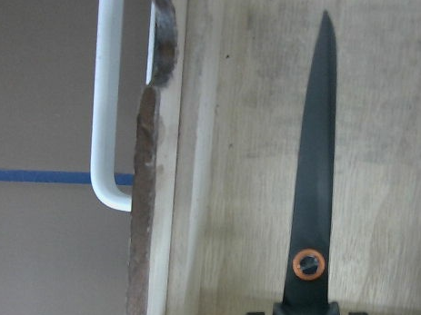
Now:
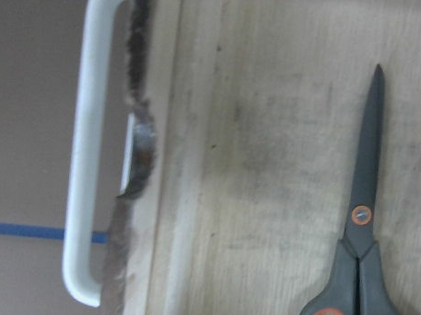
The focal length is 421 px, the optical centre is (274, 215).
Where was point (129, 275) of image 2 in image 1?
[158, 165]
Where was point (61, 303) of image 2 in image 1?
[80, 246]
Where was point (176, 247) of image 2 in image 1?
[199, 150]
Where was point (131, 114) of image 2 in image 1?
[153, 4]
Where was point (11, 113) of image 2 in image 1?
[17, 59]
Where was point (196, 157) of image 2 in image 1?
[212, 64]
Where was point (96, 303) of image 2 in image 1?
[126, 207]
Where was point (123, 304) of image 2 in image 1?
[155, 192]
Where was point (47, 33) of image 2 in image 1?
out of view
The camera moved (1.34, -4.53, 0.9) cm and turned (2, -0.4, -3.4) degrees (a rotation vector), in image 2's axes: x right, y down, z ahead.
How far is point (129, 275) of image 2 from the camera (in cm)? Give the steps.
Same point in image 1: (158, 165)
Lens distortion: small
With the camera's turn undone = (158, 165) rotated by (-2, 0.4, 3.4) degrees = (164, 173)
Disparity in y = 173 − 275 = -102 px
Pixels from centre = 173 − 215 = -42 px
Depth = (focal length × move down − pixels from centre × move ahead) / disparity = (421 × (-4.53) − (-42) × 0.9) / (-102) = (-1907.13 − (-37.8)) / (-102) = -1869.33 / (-102) = 18.3 cm
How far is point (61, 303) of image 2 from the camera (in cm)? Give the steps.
Same point in image 1: (80, 246)
Lens distortion: small
With the camera's turn undone = (80, 246) rotated by (-2, 0.4, 3.4) degrees = (81, 249)
Disparity in y = 249 − 303 = -54 px
Pixels from centre = 249 − 215 = 34 px
Depth = (focal length × move down − pixels from centre × move ahead) / disparity = (421 × (-4.53) − 34 × 0.9) / (-54) = (-1907.13 − 30.6) / (-54) = -1937.73 / (-54) = 35.9 cm
